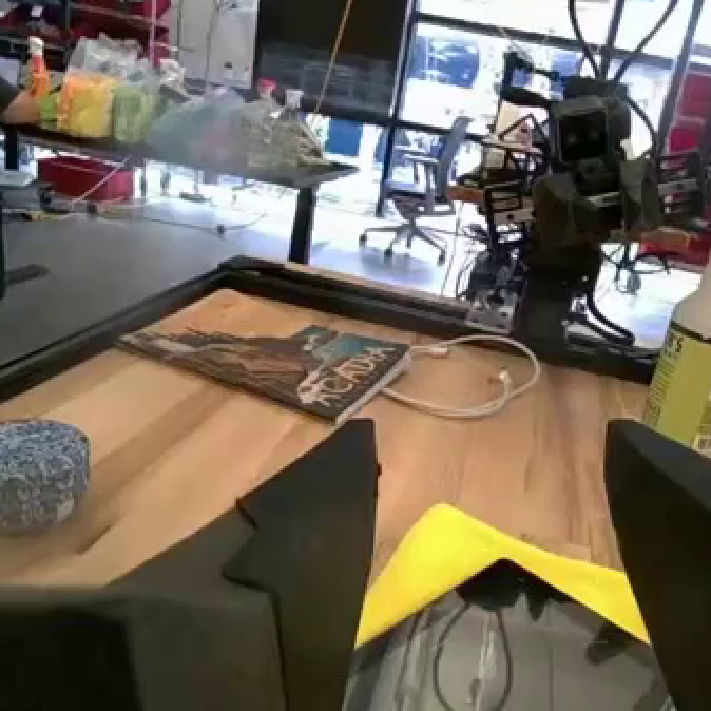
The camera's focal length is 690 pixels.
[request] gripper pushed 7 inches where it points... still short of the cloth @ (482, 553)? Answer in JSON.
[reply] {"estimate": true}
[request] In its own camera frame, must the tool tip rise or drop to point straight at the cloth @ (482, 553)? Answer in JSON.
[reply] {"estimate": "down"}
